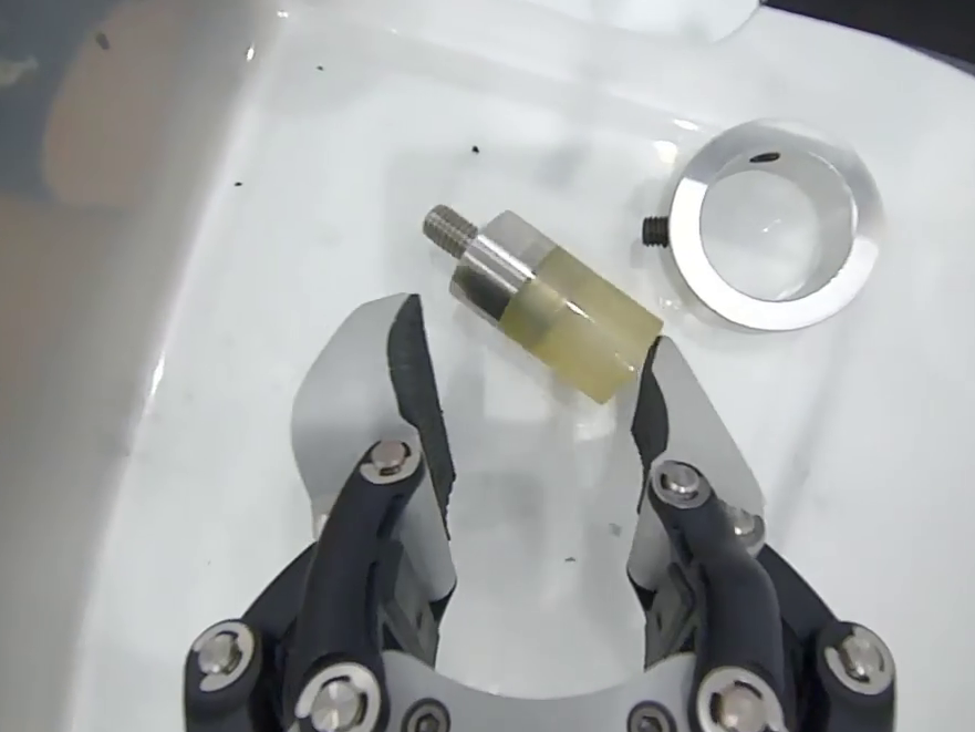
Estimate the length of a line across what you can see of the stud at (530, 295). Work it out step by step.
True size ≈ 2.4 cm
Edges: (503, 334), (563, 250)
Size in pixels = sqrt((563 - 503)^2 + (334 - 250)^2) = 103 px
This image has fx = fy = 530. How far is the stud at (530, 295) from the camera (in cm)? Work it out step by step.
Depth = focal length * true size / size in pixels = 530 * 2.4 / 103 = 12.3 cm
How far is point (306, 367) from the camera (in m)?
0.14
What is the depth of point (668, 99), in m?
0.14
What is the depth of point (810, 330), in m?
0.14
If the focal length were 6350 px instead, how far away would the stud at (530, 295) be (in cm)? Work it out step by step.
Depth = focal length * true size / size in pixels = 6350 * 2.4 / 103 = 148.0 cm
